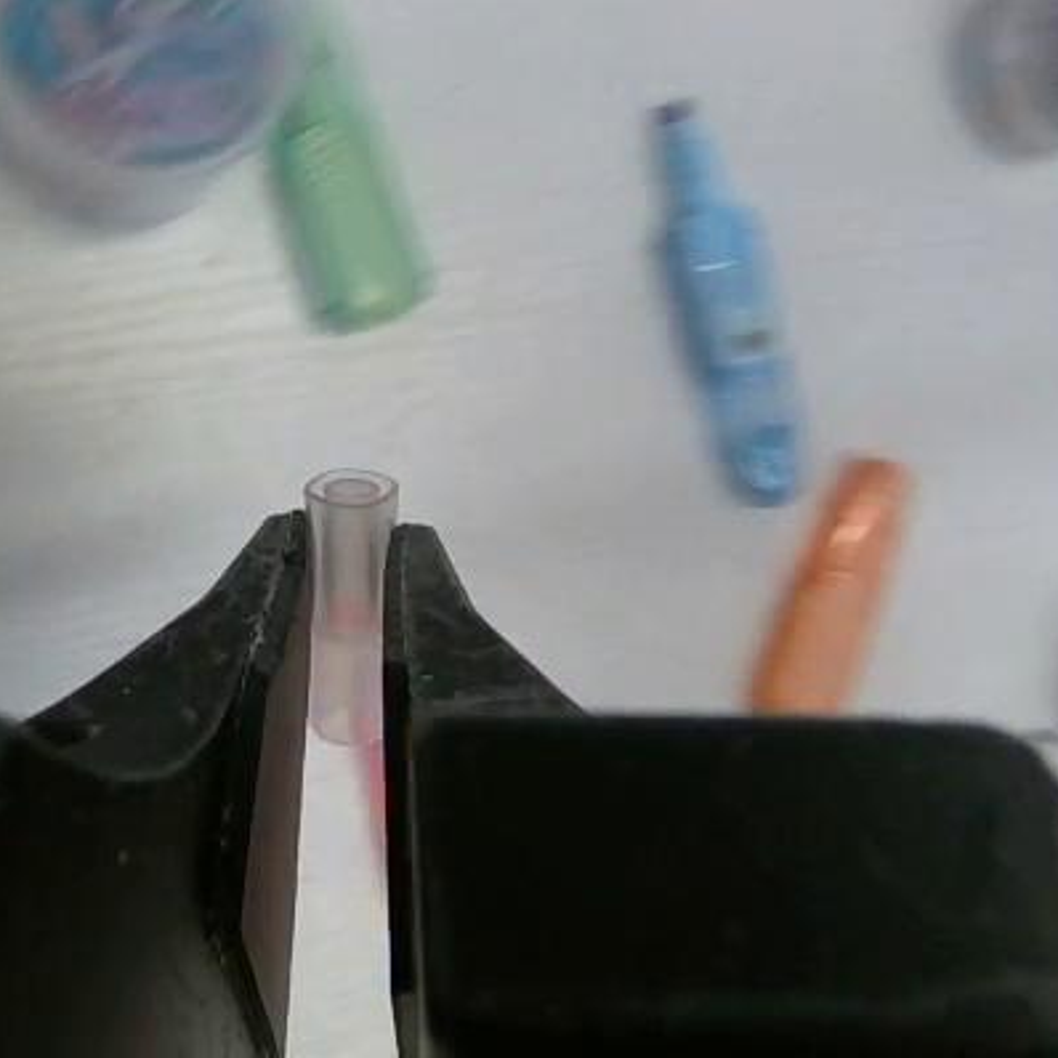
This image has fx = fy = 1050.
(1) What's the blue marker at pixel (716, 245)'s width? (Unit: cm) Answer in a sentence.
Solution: To grasp the blue marker at pixel (716, 245), the gripper must open about 3 cm.
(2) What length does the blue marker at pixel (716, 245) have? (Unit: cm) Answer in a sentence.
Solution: The actual length of the blue marker at pixel (716, 245) is close to 12 cm.
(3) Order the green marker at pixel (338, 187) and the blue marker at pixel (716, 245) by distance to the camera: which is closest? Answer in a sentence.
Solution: In the comparison between the green marker at pixel (338, 187) and the blue marker at pixel (716, 245), the closer to the camera is the green marker.
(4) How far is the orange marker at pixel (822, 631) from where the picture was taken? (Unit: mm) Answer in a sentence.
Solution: Relative to the camera, the orange marker at pixel (822, 631) sits at a depth of 303 mm.
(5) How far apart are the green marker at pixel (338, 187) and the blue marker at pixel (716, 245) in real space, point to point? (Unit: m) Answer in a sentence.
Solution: The vector from the green marker at pixel (338, 187) to the blue marker at pixel (716, 245) has a length of 0.11 m.
